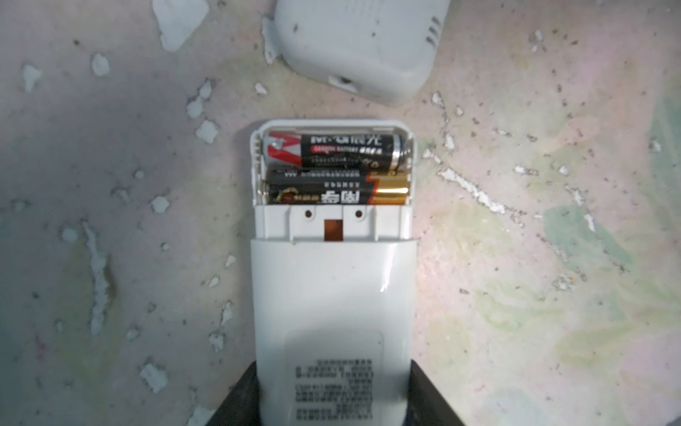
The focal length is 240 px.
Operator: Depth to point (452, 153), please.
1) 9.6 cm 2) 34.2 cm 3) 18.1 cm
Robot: 1
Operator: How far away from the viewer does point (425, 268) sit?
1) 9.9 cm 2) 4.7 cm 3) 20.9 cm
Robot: 1
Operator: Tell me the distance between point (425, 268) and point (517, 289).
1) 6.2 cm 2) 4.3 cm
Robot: 2
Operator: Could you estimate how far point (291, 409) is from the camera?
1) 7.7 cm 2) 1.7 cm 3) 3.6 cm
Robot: 1
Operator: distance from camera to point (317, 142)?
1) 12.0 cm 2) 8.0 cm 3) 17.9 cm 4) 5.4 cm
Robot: 2
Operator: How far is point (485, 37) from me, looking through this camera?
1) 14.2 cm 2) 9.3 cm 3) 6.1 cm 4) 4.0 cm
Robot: 2
